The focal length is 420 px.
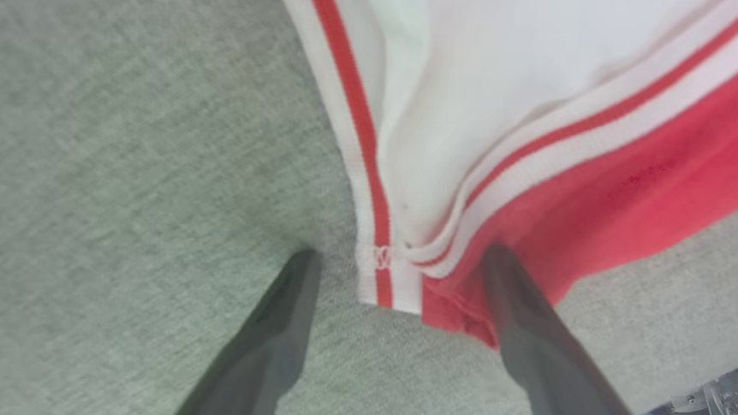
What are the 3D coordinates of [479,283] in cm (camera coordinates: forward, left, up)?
(10.0, -2.7, -1.9)

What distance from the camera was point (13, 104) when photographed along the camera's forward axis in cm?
8.8

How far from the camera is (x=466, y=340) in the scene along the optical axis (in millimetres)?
113

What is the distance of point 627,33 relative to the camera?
0.260 feet

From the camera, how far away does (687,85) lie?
8.2 centimetres

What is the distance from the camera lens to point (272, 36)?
8.2cm

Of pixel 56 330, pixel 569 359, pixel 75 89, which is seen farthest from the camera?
pixel 56 330

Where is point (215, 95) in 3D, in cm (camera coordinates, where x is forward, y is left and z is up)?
(8.6, 2.9, 2.2)

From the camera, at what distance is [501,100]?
0.278 ft

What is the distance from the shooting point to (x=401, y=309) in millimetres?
106

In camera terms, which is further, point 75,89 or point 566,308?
point 566,308

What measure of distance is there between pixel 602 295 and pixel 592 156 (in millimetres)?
47

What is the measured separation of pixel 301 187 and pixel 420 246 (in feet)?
0.096

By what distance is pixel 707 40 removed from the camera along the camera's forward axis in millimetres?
79

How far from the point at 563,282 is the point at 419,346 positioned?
4.3 cm

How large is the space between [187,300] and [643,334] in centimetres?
13.0

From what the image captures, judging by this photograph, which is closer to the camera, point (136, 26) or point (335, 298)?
point (136, 26)

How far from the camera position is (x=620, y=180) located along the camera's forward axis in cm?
9.1

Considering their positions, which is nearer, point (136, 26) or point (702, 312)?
point (136, 26)

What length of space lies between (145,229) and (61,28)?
0.041 metres

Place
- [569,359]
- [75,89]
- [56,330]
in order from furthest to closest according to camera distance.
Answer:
[56,330] → [75,89] → [569,359]

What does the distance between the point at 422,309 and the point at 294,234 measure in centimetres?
3.7

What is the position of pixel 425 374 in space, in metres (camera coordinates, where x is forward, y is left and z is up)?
(0.118, -0.017, -0.049)
